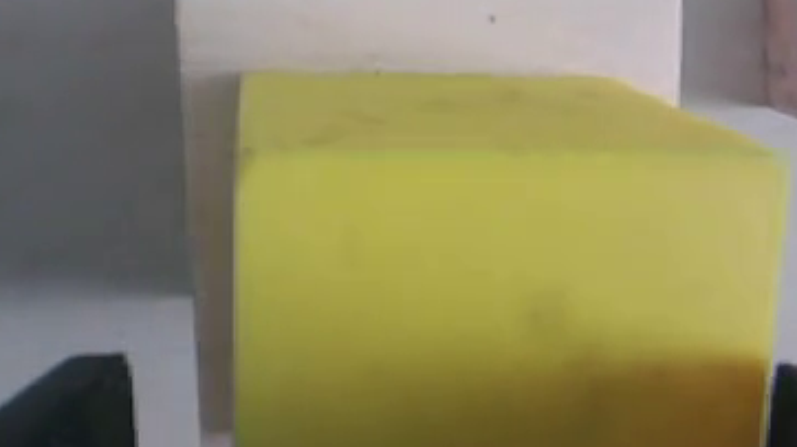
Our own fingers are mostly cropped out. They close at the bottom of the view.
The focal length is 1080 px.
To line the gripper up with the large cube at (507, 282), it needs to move 0.4cm to the right.
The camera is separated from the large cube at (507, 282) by 11.2cm.
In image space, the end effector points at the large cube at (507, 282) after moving up.
